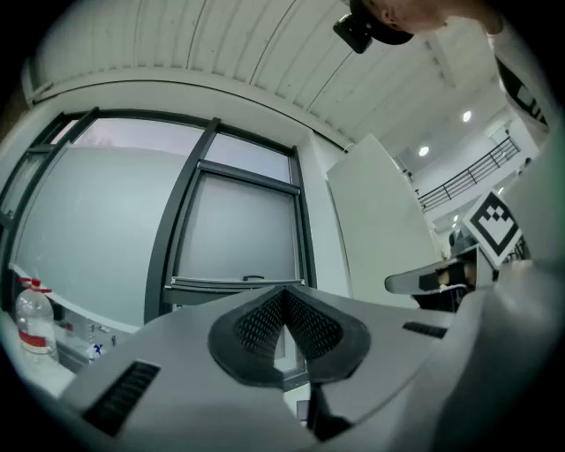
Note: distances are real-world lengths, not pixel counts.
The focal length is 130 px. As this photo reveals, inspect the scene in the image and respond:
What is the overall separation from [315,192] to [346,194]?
32.4cm

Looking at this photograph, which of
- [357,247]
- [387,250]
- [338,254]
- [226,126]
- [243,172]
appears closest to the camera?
[387,250]

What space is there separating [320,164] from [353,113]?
4.082ft

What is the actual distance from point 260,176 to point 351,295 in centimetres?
102.2

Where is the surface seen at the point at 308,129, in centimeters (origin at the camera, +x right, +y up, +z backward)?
(29.2, 111.2, -135.9)

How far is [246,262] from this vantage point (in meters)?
0.81

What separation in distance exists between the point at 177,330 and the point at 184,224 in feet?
2.71

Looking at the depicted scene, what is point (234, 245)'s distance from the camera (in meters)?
0.81

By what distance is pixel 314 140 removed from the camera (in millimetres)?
1272

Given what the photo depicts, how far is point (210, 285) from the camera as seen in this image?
0.60m

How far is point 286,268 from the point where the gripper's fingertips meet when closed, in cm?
86.0

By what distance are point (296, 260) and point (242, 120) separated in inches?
58.48

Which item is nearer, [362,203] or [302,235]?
[362,203]

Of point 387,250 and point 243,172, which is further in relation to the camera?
point 243,172

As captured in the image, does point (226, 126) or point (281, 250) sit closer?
point (281, 250)

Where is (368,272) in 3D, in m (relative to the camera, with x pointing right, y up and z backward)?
(0.407, -0.233, -0.556)

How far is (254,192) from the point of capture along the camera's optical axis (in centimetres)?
105.8

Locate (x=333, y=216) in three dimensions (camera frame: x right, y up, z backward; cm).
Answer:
(32.6, 4.7, -84.3)

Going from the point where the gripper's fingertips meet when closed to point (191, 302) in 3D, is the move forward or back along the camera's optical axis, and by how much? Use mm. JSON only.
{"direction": "forward", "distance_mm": 408}

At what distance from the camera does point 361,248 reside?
2.028ft

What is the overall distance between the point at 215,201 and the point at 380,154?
1063 mm

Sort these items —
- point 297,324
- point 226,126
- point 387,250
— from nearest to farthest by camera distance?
1. point 297,324
2. point 387,250
3. point 226,126

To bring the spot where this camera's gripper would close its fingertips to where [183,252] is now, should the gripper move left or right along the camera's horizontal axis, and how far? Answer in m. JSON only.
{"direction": "left", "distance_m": 0.576}

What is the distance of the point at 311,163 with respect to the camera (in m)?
1.18

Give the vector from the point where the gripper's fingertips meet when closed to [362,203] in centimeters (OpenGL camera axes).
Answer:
(42.0, 16.5, -54.9)

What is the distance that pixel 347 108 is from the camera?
1338 millimetres

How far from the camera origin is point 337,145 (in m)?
1.64
